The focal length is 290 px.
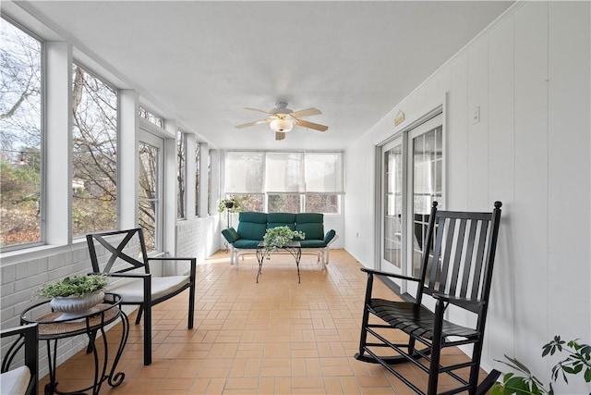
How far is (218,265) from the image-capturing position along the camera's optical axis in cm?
520

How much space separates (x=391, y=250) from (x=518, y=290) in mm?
2441

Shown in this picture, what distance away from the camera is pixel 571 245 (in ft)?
4.60

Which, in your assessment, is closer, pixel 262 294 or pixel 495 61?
pixel 495 61

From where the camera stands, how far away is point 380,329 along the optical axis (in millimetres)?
2637

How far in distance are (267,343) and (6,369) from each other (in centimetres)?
155

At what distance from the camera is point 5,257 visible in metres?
1.70

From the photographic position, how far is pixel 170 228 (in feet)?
13.6

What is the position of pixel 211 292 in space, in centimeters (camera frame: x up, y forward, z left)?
(-118, 364, 103)

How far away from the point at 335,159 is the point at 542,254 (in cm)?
559

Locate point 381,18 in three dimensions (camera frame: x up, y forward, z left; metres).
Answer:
(1.13, 1.86, -0.55)

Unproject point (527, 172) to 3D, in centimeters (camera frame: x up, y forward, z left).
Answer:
(14, 165, -130)

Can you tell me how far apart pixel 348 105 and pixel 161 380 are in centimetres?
326

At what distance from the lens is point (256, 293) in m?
3.63

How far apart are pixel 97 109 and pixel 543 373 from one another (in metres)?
3.75

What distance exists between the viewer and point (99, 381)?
5.87 feet

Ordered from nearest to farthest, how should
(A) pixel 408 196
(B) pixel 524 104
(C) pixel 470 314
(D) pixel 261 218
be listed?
(B) pixel 524 104, (C) pixel 470 314, (A) pixel 408 196, (D) pixel 261 218

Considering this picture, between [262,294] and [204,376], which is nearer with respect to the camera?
[204,376]

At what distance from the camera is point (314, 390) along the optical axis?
1.79m

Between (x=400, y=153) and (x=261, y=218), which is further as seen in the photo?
(x=261, y=218)

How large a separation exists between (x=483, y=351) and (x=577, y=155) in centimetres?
141

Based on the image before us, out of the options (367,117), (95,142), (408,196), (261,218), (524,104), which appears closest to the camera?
(524,104)

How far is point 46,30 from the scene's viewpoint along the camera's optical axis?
200cm
